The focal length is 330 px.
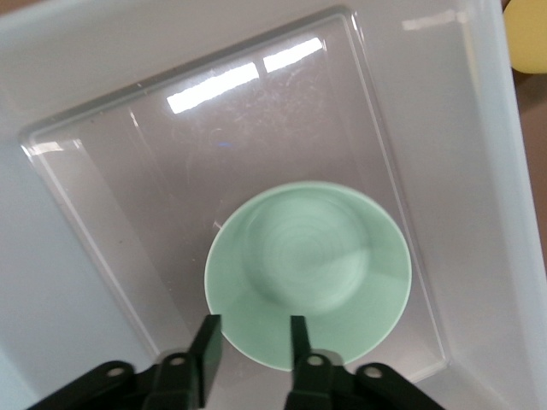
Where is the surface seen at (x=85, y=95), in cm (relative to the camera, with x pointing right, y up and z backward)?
(-11.3, 6.7, -19.4)

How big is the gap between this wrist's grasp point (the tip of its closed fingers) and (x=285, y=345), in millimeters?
50

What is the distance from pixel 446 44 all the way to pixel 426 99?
3.6 centimetres

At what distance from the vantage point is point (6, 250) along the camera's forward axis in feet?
0.658

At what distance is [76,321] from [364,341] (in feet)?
0.626

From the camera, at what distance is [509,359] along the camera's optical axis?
0.206m

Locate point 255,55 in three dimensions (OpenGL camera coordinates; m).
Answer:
(-0.013, 0.097, -0.208)

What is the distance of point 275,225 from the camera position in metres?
0.236

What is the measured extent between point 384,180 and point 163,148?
0.154 meters

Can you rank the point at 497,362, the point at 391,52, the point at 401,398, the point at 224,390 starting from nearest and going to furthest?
the point at 401,398, the point at 391,52, the point at 497,362, the point at 224,390

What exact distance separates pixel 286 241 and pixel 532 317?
148mm

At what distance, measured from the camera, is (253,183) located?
0.227 metres

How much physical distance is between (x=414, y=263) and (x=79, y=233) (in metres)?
0.244

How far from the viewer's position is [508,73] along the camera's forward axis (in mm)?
132

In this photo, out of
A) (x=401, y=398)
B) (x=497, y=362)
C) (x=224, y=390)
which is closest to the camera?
(x=401, y=398)

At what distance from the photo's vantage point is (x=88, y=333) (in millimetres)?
225

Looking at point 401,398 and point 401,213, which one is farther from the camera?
point 401,213

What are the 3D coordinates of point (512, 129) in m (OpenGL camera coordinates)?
(0.099, 0.033, -0.138)

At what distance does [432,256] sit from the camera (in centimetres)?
24.8

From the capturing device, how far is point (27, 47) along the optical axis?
0.154 metres

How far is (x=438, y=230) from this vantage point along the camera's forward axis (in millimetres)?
226

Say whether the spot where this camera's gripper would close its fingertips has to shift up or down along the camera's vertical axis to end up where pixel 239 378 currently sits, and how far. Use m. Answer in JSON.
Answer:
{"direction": "down", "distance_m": 0.072}

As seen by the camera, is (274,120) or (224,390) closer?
(274,120)

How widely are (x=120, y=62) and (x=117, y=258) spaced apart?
0.124 m

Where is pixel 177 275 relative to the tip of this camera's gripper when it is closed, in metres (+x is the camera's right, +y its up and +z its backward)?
(-0.059, 0.015, -0.069)

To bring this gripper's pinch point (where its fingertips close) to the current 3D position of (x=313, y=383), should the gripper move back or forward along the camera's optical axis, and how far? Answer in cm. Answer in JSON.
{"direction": "back", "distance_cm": 6.2}

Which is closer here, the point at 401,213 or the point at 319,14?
the point at 319,14
